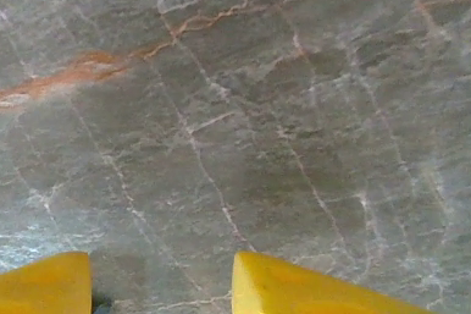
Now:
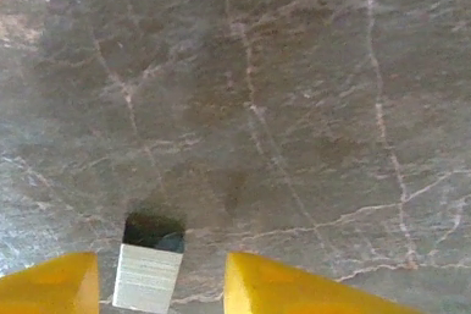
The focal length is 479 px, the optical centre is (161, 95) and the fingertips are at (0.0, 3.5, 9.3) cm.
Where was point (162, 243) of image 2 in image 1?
[97, 313]
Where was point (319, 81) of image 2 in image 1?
[175, 192]
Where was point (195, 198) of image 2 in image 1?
[113, 277]
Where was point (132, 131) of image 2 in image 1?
[55, 228]
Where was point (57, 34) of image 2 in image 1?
out of view
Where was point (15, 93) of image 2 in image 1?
out of view
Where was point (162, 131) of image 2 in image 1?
[76, 227]
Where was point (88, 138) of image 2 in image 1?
[26, 232]
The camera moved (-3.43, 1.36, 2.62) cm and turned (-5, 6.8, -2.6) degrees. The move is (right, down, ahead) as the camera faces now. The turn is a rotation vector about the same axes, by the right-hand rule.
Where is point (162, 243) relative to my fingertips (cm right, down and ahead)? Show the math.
In image 1: (97, 313)
Lens distortion: small
Without the rotation = (97, 313) rotated by (5, -6.8, 2.6) degrees = (32, 265)
Disparity in x = 32 - 162 = -130 px
Pixels from centre = 32 - 161 = -129 px
Depth = (focal length × move right - pixels from centre × move ahead) / disparity = (479 × (-3.43) - (-129) × 2.62) / (-130) = (-1642.97 - (-337.98)) / (-130) = -1304.99 / (-130) = 10.0 cm
Right of the camera = (x - centre x) × depth / focal length = (162 - 161) × 10.0 / 479 = 0.0 cm
Down from the camera = (y - centre y) × depth / focal length = (243 - 95) × 10.0 / 479 = 3.1 cm
Offset = (right, down, depth) - fingertips = (0.0, 3.1, 10.0) - (0.0, 3.5, 9.3) = (0.0, -0.4, 0.7) cm
Between the fingers? maybe
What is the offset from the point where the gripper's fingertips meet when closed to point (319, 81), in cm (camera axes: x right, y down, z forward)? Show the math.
In image 1: (175, 192)
Lens distortion: small
Without the rotation = (175, 192) rotated by (5, -6.8, 2.6) degrees = (115, 149)
Disparity in x = 115 - 319 = -204 px
Pixels from centre = 115 - 161 = -46 px
Depth = (focal length × move right - pixels from centre × move ahead) / disparity = (479 × (-3.43) - (-46) × 2.62) / (-204) = (-1642.97 - (-120.52)) / (-204) = -1522.45 / (-204) = 7.5 cm
Right of the camera = (x - centre x) × depth / focal length = (319 - 161) × 7.5 / 479 = 2.5 cm
Down from the camera = (y - centre y) × depth / focal length = (81 - 95) × 7.5 / 479 = -0.2 cm
Offset = (right, down, depth) - fingertips = (2.5, -0.2, 7.5) - (0.0, 3.5, 9.3) = (2.5, -3.7, -1.8) cm
Between the fingers? no
